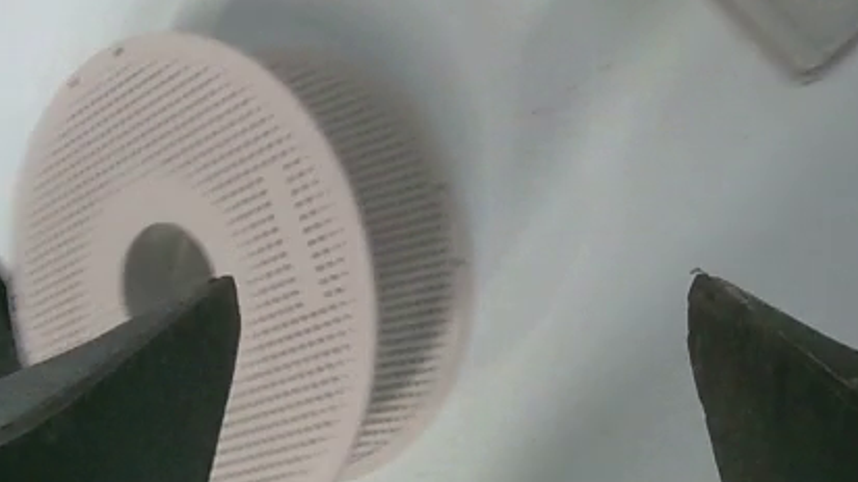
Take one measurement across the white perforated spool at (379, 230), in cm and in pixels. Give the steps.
Actual size ≈ 15.7 cm
Opposite edges: (346, 67), (420, 431)
Size in pixels = √((420 - 346)² + (431 - 67)²) = 371 px
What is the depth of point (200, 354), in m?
0.128
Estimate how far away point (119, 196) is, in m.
0.325
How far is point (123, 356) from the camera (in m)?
0.103
